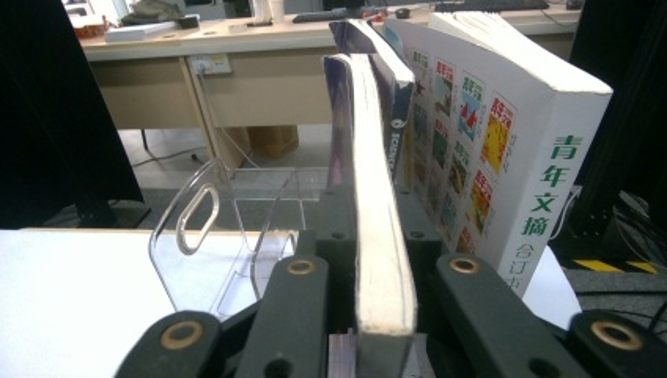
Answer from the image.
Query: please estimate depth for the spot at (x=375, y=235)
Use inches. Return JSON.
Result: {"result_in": 2.9}
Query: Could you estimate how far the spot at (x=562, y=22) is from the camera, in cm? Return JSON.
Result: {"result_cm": 119.9}
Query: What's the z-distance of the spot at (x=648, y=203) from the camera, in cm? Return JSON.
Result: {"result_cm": 116.7}
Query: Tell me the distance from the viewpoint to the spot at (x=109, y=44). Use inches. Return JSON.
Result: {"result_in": 58.8}
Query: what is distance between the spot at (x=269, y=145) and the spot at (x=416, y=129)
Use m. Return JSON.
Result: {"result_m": 1.815}
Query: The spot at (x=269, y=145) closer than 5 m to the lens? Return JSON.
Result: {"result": true}
